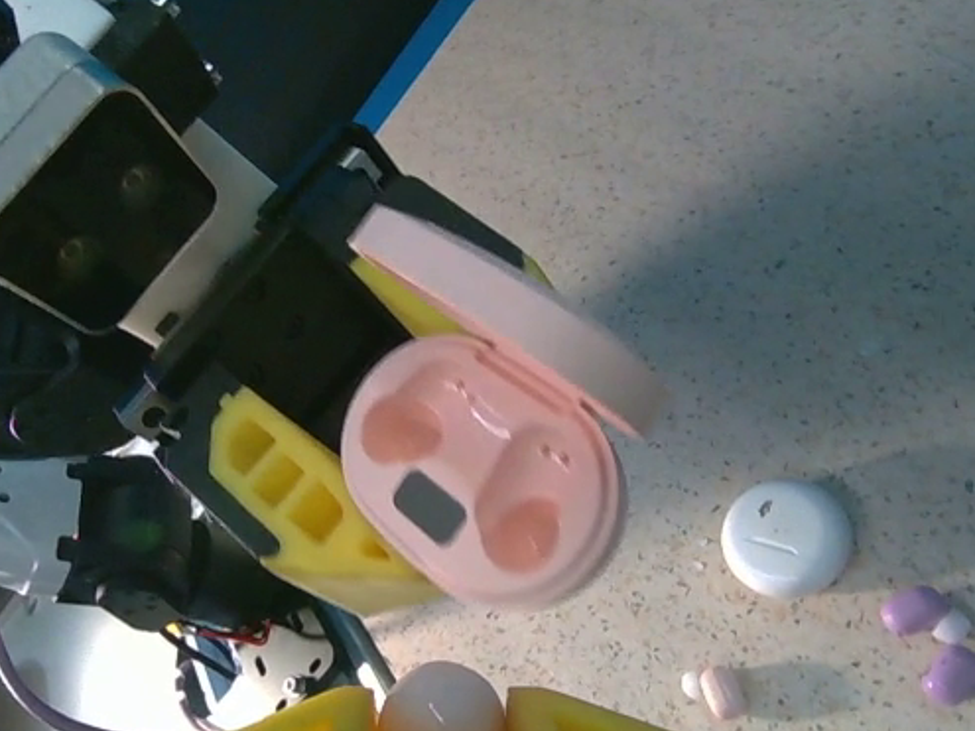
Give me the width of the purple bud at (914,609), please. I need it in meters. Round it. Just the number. 0.02
